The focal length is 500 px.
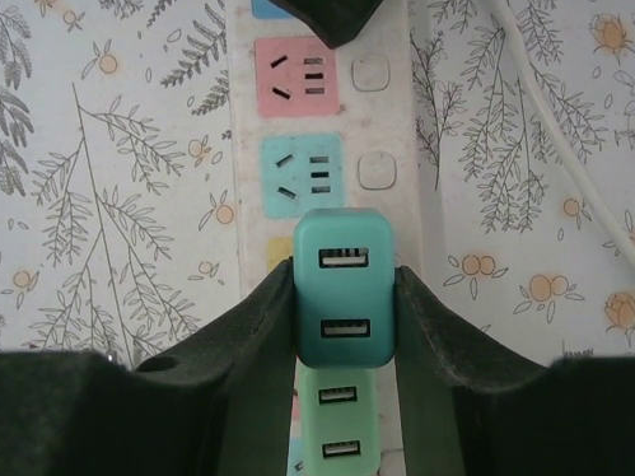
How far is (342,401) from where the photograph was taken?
16.6 centimetres

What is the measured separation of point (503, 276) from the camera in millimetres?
241

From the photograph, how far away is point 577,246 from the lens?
24.1 centimetres

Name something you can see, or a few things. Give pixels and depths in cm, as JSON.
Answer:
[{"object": "teal USB charger plug", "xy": [345, 308], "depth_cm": 12.8}, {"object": "pale green charger", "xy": [340, 442], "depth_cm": 16.6}]

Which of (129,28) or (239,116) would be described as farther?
(129,28)

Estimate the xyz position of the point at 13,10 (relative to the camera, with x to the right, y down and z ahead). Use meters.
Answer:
(-0.141, -0.106, 0.235)

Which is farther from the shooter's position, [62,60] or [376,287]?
[62,60]

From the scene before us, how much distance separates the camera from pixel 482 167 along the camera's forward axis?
0.785ft

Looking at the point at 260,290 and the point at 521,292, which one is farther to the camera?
the point at 521,292

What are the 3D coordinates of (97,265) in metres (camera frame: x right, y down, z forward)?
(-0.102, 0.012, 0.240)

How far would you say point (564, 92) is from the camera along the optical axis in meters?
0.238

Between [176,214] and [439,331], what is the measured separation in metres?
0.174

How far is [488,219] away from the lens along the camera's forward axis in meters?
0.240

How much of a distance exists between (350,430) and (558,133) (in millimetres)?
163

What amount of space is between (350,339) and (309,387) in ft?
0.145

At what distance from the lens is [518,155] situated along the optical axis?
0.784ft

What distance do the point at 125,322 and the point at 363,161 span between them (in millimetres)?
134

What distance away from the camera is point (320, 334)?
0.129 meters
